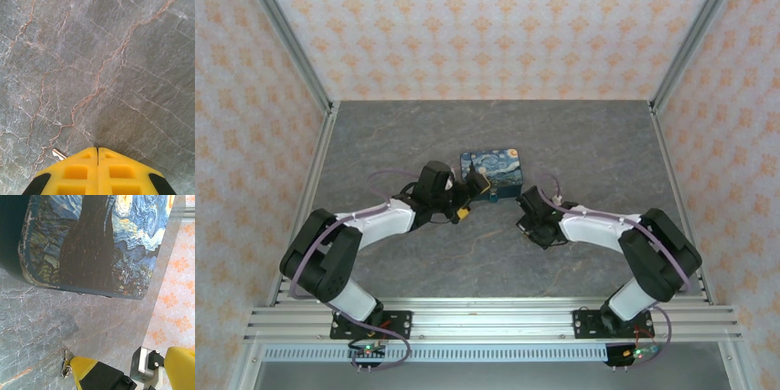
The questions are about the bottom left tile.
Q1. my fingertips and the dark blue painted box at pixel (104, 235), less than 50 mm apart?
A1. no

Q2. How far does the TCP still need to travel forward to reach the level of the small silvery key at pixel (66, 364)? (Unit: mm)
A2. 106 mm

Q3. in my own camera frame should I move up or down so I'm pointing straight at the small silvery key at pixel (66, 364)
A3. down

Q4. lateral offset of the small silvery key at pixel (66, 364) from the gripper fingers? (Unit: mm)
A4. left: 14 mm

